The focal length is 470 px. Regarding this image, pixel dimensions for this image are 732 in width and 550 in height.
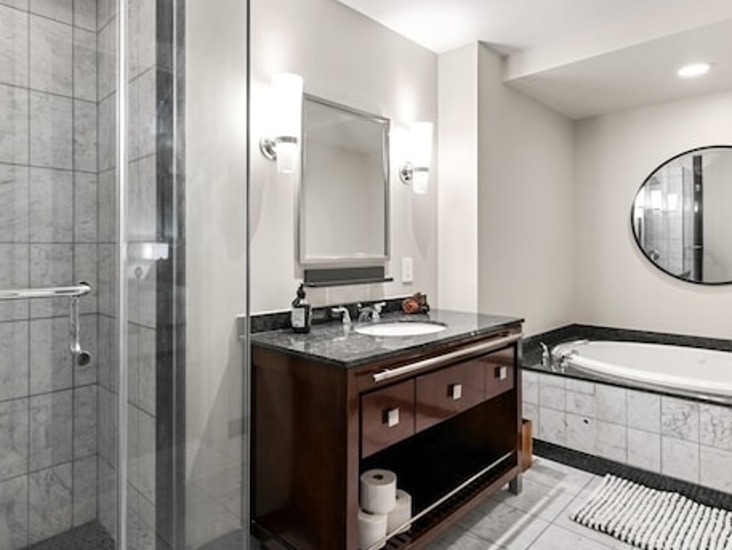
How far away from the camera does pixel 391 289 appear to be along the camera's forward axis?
2.49 m

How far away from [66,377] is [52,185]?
48cm

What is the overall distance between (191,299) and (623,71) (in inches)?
105

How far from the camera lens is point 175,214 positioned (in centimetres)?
132

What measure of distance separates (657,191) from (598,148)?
0.56 metres

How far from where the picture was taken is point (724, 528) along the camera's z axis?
1887 millimetres

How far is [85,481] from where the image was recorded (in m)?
1.27

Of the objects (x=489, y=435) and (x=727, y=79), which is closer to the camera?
(x=489, y=435)

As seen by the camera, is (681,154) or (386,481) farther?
(681,154)

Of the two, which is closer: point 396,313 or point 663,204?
point 396,313

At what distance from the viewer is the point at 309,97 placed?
6.87 feet

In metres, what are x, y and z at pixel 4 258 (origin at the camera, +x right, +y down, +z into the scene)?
(-0.87, -0.04, 1.18)

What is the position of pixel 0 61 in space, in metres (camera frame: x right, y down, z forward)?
(-0.87, -0.51, 1.15)

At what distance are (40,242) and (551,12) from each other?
93.9 inches

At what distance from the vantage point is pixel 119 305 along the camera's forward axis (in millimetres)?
1224

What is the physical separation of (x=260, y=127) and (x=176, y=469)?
1.31 m

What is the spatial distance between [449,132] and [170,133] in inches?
70.4

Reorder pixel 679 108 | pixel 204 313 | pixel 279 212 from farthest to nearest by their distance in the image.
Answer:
pixel 679 108 > pixel 279 212 > pixel 204 313

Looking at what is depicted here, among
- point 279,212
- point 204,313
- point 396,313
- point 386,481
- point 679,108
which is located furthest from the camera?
point 679,108

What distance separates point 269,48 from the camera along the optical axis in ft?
6.48

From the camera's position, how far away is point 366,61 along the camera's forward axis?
2356 mm

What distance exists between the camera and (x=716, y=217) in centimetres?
293

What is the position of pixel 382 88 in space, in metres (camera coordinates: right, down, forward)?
(0.09, -0.98, 2.43)
